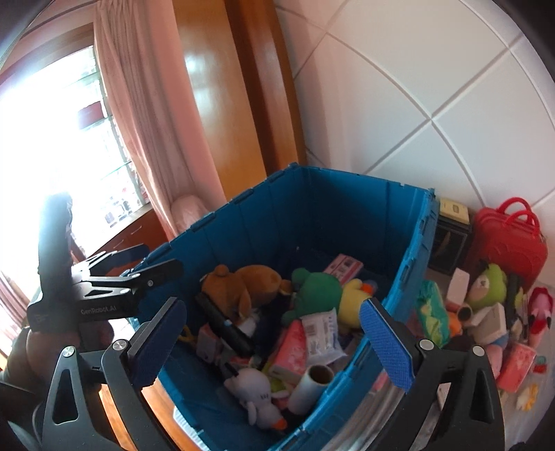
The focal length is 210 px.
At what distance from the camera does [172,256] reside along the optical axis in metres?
0.396

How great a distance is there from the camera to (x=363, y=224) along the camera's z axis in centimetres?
54.9

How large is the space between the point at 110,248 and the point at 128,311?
56.44 inches

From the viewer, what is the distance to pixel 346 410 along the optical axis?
0.137 m

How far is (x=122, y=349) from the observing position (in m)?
0.062

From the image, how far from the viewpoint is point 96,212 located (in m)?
1.136

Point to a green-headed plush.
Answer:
(486, 284)

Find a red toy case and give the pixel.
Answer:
[508,239]

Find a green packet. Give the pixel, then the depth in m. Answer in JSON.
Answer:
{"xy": [432, 317], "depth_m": 0.300}

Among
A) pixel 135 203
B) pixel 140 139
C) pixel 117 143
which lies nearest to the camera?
pixel 140 139

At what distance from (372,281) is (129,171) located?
5.371 feet

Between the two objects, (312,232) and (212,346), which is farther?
(312,232)

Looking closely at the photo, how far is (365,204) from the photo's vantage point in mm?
515

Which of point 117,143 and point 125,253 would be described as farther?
point 117,143

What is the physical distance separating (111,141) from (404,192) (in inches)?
65.95

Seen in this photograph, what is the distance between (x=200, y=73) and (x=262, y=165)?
0.467m

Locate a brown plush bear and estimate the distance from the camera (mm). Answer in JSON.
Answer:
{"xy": [243, 284], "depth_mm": 429}

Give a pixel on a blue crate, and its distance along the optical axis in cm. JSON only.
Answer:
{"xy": [347, 208], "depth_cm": 56.2}

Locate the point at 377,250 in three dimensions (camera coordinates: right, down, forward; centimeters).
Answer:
(29.5, 4.0, 55.5)

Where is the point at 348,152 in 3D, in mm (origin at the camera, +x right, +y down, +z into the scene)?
(261, -294, 666)

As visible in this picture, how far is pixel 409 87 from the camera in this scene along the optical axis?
40.1cm

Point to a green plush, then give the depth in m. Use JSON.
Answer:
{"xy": [317, 288], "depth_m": 0.410}

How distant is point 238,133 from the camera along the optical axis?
2.327 feet
